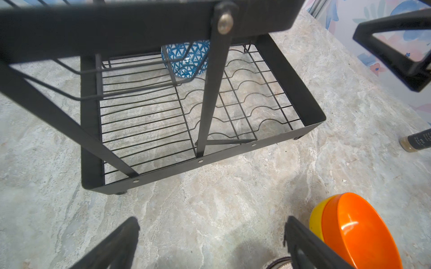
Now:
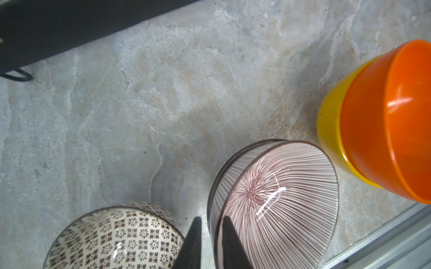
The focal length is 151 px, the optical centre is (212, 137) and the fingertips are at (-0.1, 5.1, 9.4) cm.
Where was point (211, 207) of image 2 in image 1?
out of view
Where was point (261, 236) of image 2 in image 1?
out of view
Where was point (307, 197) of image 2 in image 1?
out of view
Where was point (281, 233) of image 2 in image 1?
out of view
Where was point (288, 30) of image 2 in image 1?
[280, 168]
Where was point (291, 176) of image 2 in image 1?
out of view
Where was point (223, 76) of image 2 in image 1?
[245, 194]
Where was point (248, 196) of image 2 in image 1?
out of view
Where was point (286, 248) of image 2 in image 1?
out of view
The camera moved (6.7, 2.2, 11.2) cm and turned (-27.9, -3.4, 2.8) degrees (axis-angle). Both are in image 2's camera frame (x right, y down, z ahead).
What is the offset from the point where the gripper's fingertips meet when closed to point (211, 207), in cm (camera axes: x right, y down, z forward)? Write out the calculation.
In image 1: out of view, so can't triangulate
Depth by eye ≈ 10.6 cm
Right of the camera ≈ 0.0 cm
Down from the camera ≈ 4.6 cm
Offset = (right, down, depth) - fingertips = (0.0, 4.6, 10.6) - (-0.1, 5.1, 9.4) = (0.1, -0.5, 1.2) cm
Would the fingertips close on that exact spot? maybe
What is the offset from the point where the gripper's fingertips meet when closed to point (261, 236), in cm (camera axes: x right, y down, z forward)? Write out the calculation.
In image 1: out of view, so can't triangulate
Depth by eye ≈ 13.1 cm
Right of the camera ≈ 4.3 cm
Down from the camera ≈ 8.0 cm
Offset = (right, down, depth) - fingertips = (4.3, 8.0, 13.1) - (-0.1, 5.1, 9.4) = (4.4, 2.9, 3.7) cm
Would the fingertips close on that exact spot? no
